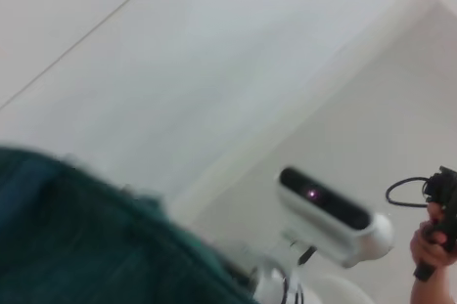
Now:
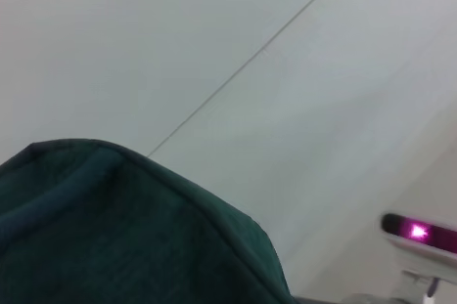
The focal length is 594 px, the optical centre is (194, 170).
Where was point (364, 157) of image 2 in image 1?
[265, 91]
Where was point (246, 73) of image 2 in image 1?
out of view
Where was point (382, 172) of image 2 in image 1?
[282, 106]
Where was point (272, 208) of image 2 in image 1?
[169, 140]
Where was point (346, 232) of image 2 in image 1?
[244, 162]
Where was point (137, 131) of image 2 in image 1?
[14, 55]
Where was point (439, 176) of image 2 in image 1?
[336, 111]
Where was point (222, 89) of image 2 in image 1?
[116, 13]
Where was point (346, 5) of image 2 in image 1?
out of view
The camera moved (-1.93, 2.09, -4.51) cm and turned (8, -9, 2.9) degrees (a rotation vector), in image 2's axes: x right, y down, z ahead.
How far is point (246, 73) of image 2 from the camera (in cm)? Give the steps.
In image 1: out of view, so can't triangulate
Depth ≈ 68.7 cm
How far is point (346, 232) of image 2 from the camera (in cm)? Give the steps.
In image 1: (244, 162)
Lens distortion: small
Without the rotation = (244, 162) rotated by (-8, 9, -2.9) degrees = (343, 241)
Parallax in y = 241 − 232 = 9 px, too small to triangulate
Depth ≈ 148.1 cm
